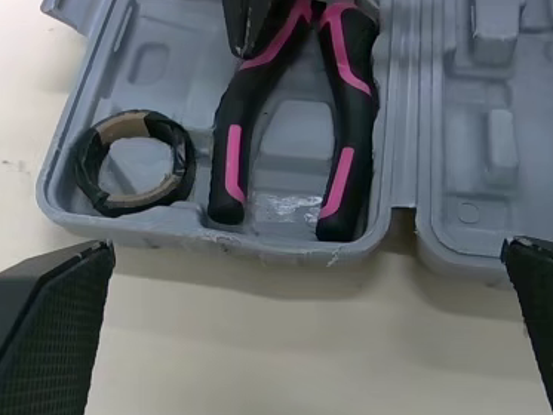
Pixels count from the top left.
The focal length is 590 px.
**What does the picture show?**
An open grey plastic case on a pale surface holds a hand tool with two handles and a roll of tape, with gripper fingers at the lower edges.

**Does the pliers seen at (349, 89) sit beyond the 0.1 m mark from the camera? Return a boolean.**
true

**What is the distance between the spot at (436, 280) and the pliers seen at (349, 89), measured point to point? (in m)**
0.077 m

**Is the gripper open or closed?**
The gripper is open.

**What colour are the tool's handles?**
Black and pink.

